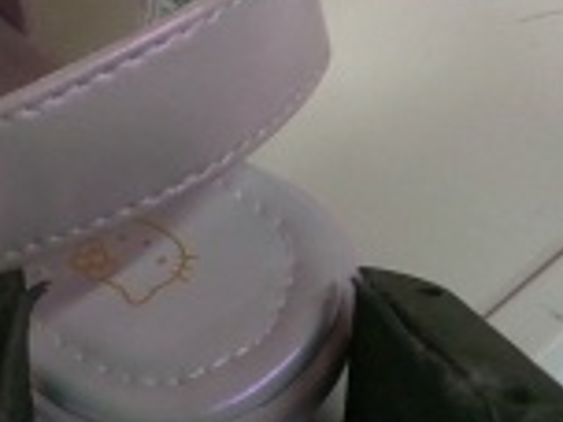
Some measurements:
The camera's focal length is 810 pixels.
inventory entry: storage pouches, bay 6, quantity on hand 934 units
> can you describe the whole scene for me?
a shiny pale lilac item with a rounded, stitched part and a curved, stitched band above it sits on a light surface. the rounded part has a little cartoon cat face with a bow drawn in gold. dark gripper fingers come in from the lower left and right, and the picture is a bit blurry.
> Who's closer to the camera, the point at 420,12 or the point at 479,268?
The point at 479,268
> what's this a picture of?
it's a close-up of a pale pinkish-lilac item with white stitching and a cat face outlined in gold, with dark gripper fingers at the edges.
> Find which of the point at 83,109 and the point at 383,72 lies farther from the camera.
The point at 383,72
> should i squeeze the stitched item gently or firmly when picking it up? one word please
gently
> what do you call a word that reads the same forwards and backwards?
it's called a palindrome.
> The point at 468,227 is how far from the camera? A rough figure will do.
About 6 inches
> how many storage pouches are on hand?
there are 934 units on hand.
